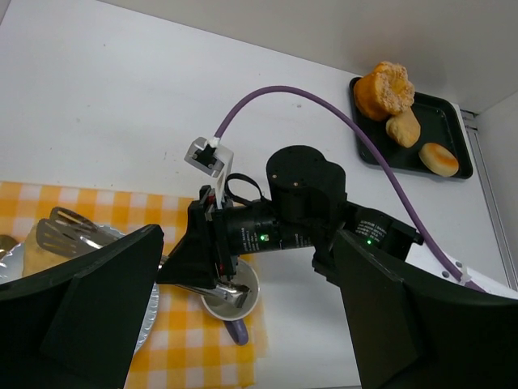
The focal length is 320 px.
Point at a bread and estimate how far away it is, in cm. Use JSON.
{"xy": [434, 156], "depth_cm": 73.7}
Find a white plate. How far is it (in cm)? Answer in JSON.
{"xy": [11, 263], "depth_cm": 40.5}
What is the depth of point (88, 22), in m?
0.604
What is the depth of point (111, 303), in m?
0.100
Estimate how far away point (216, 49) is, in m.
0.686
